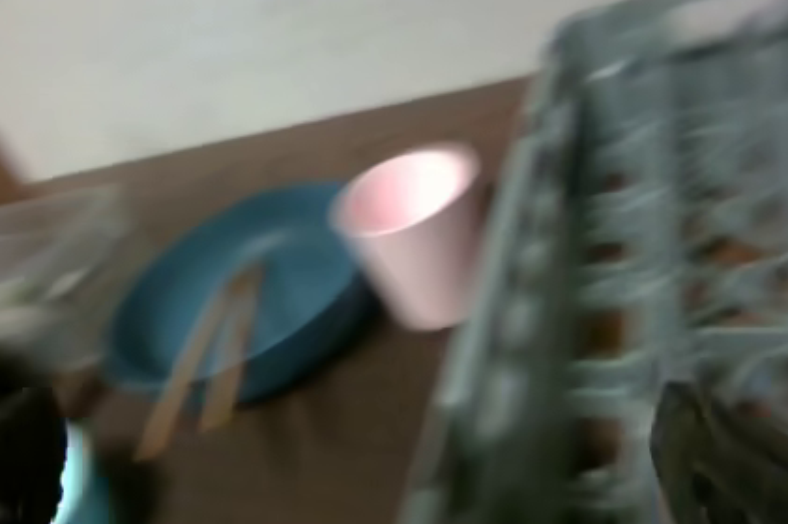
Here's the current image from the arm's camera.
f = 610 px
**Question:** Report the distance the dark-blue plate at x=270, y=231 lies ahead of the fingertips along the gripper's heading.
A) 7.9 inches B) 4.2 inches C) 14.8 inches
**Answer:** C

**Question:** Sideways distance, fingertips to the dark-blue plate?
A) right: 2.6 inches B) left: 2.6 inches
**Answer:** B

